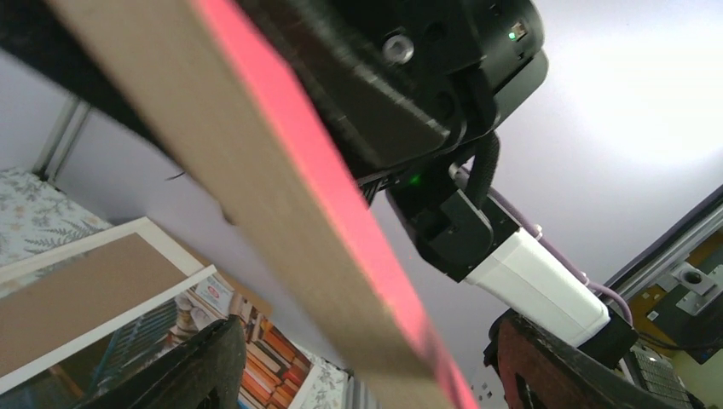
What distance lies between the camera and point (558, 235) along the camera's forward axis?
71.1cm

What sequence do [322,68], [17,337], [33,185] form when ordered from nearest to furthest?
[322,68], [17,337], [33,185]

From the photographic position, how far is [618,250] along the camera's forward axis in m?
0.72

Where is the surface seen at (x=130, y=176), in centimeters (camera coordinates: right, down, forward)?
(-44.3, -5.1, 69.8)

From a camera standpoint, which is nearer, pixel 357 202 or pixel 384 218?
pixel 357 202

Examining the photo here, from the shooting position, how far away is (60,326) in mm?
470

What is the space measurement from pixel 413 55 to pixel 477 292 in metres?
0.75

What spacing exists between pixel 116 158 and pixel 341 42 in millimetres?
776

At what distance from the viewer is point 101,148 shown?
67.9 centimetres

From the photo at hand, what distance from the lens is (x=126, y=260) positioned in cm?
62.0

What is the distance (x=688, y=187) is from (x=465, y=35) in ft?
2.63

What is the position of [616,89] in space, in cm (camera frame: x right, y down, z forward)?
(43.3, -19.5, 62.2)

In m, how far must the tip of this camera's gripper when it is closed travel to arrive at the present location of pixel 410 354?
0.02

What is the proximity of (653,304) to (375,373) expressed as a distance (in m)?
0.86

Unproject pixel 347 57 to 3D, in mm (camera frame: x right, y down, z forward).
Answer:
(-3, -26, 65)

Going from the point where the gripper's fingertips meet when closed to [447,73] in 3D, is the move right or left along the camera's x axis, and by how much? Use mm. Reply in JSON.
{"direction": "right", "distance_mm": 24}

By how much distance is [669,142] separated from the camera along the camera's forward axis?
0.65m

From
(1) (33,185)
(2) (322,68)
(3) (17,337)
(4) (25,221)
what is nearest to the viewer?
(2) (322,68)

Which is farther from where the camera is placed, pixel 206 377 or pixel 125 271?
pixel 125 271

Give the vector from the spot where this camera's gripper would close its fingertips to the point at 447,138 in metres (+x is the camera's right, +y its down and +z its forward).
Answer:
(0.022, -0.053, 0.010)

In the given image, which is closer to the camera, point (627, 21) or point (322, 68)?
point (322, 68)

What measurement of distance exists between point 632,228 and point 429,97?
2.605ft

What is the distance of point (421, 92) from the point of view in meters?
0.09

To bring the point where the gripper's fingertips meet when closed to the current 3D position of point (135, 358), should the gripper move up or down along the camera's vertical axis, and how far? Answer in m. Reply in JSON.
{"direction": "down", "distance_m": 0.178}

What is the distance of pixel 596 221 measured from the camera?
700 millimetres

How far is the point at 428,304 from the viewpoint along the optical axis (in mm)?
781

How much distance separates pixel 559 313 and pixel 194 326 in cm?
54.5
